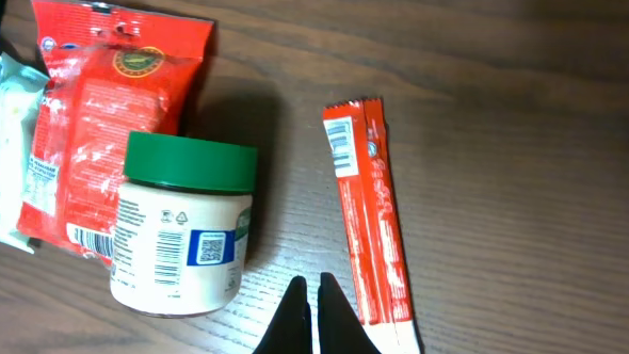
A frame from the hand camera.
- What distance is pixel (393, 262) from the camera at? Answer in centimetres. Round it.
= 19
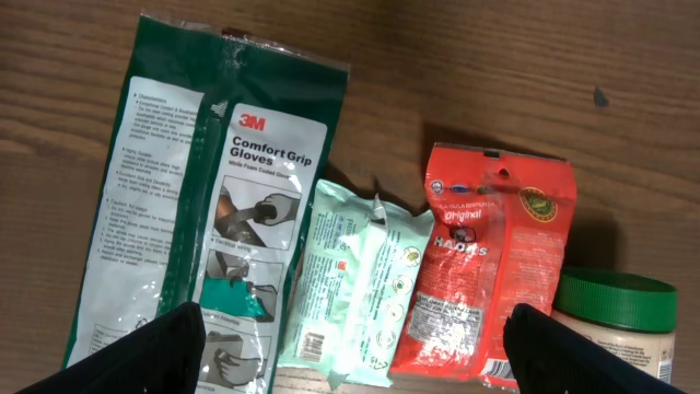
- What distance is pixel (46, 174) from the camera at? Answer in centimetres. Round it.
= 23
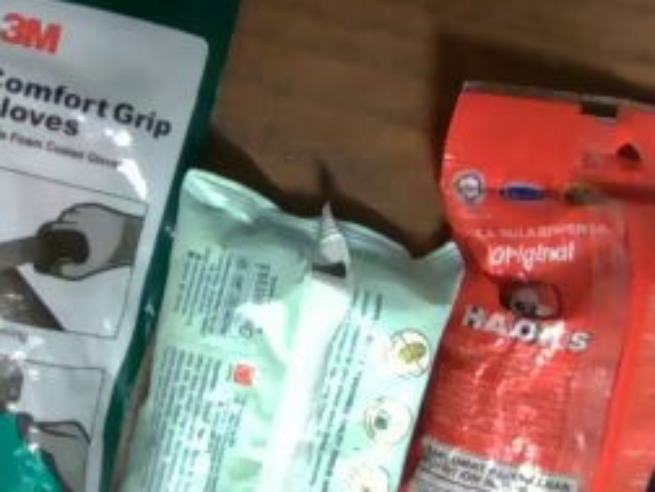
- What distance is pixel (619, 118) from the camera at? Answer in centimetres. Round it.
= 24
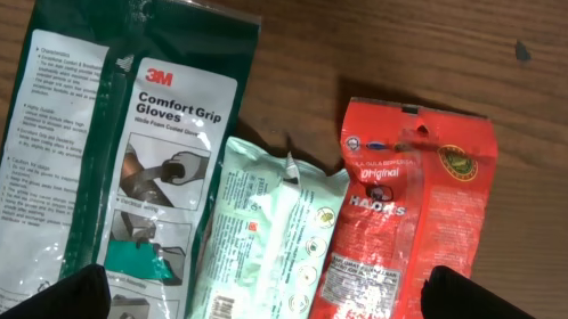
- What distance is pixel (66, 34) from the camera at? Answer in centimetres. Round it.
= 22
